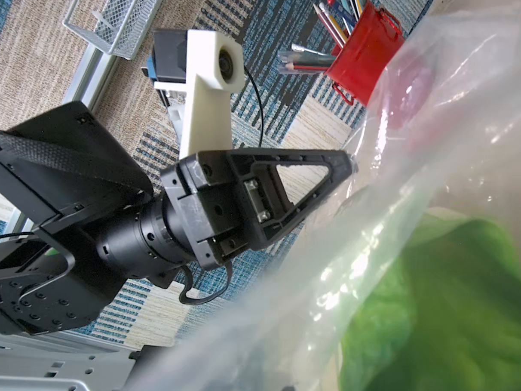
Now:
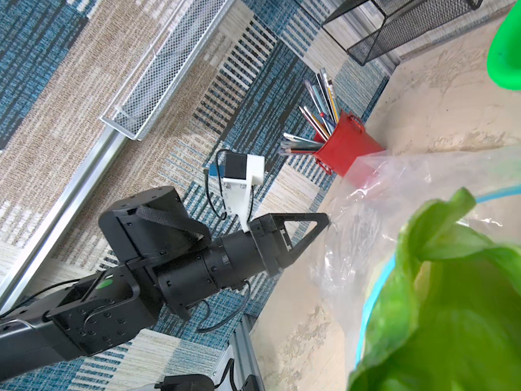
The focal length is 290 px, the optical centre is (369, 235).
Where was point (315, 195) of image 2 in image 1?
[346, 138]
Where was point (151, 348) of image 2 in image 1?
[169, 296]
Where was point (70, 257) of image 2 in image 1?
hidden
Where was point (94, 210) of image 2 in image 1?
hidden
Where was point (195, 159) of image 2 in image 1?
hidden
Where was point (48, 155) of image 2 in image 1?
[35, 78]
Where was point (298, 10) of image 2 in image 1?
out of view
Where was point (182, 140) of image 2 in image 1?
hidden
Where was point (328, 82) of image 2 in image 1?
out of view
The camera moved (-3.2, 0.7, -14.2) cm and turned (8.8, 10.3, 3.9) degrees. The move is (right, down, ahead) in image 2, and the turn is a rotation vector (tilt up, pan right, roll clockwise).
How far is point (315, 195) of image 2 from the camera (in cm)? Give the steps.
In image 1: (346, 138)
Lens distortion: small, but non-square pixels can throw off triangulation
Depth ≈ 76.9 cm
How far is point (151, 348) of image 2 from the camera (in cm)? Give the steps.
In image 1: (169, 296)
Lens distortion: small, but non-square pixels can throw off triangulation
Depth ≈ 66.1 cm
